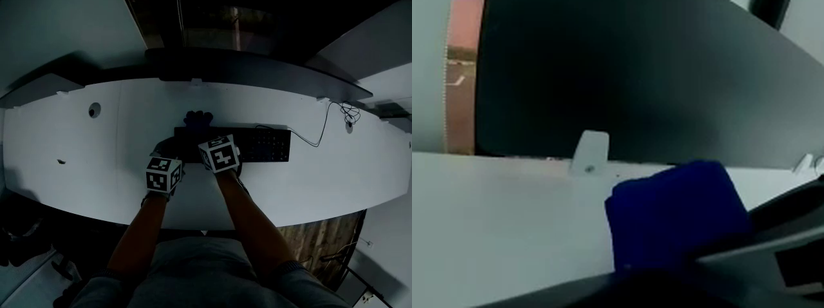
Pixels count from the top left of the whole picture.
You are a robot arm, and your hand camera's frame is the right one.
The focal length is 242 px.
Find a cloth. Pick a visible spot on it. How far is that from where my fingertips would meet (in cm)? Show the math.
Where the fingertips would meet: pixel (668, 265), depth ≈ 11.0 cm
Cloth: pixel (677, 210), depth ≈ 13.8 cm
Ahead = object depth - fingertip depth = 13.8 - 11.0 = 2.8 cm
Right of the fingertips ≈ 0.7 cm
Down from the fingertips ≈ -2.0 cm
Distance = √(ahead² + right² + down²) = √(2.8² + 0.7² + (-2.0)²) = 3.5 cm
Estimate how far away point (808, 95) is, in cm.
43.5
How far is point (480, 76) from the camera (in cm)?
19.7
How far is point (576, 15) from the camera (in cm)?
20.7
